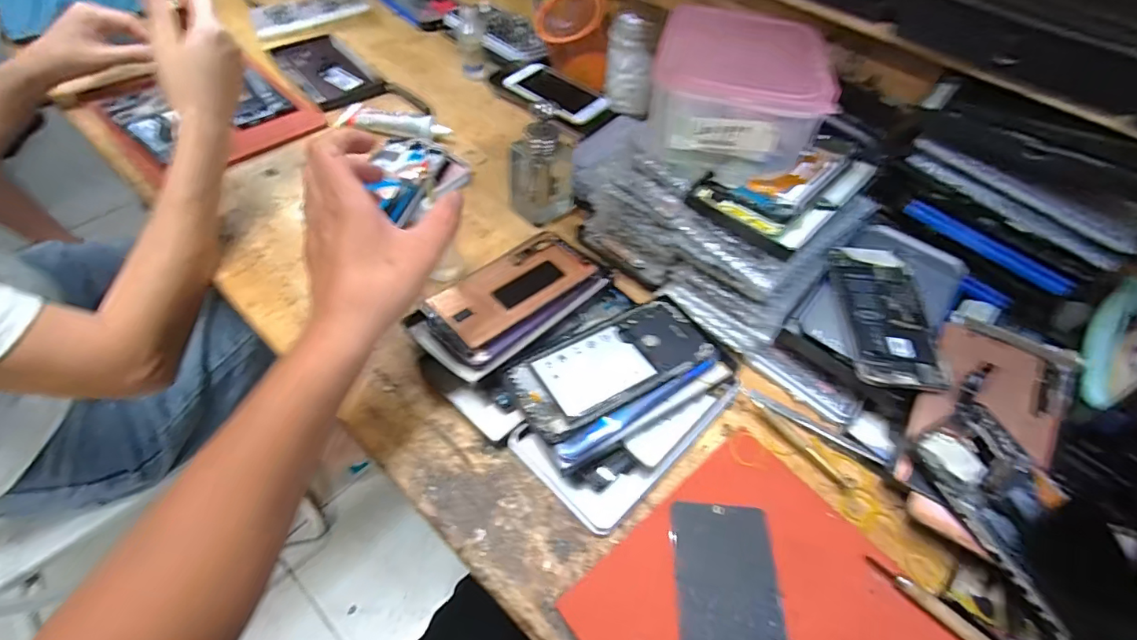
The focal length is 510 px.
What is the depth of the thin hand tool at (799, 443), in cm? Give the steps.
Opposite edges: (749, 396), (849, 486)
Real size parallel to the image plane ≈ 11.2 cm
Size in the image = √((849 - 749)² + (486 - 396)²) = 135 px
Depth = focal length × real size / size in the image = 510 × 11.2 / 135 = 42.3 cm
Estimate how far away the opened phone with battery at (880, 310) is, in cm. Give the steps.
Opposite edges: (860, 247), (906, 389)
Real size parallel to the image plane ≈ 12.7 cm
Size in the image = √((906 - 860)² + (389 - 247)²) = 149 px
Depth = focal length × real size / size in the image = 510 × 12.7 / 149 = 43.5 cm
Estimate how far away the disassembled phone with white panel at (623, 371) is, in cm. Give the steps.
Opposite edges: (523, 412), (689, 318)
Real size parallel to the image plane ≈ 15.7 cm
Size in the image = √((689 - 523)² + (412 - 318)²) = 191 px
Depth = focal length × real size / size in the image = 510 × 15.7 / 191 = 41.9 cm
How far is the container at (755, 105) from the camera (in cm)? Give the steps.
Opposite edges: (651, 94), (840, 94)
Real size parallel to the image plane ≈ 15.7 cm
Size in the image = 840 - 651 = 189 px
Depth = focal length × real size / size in the image = 510 × 15.7 / 189 = 42.4 cm
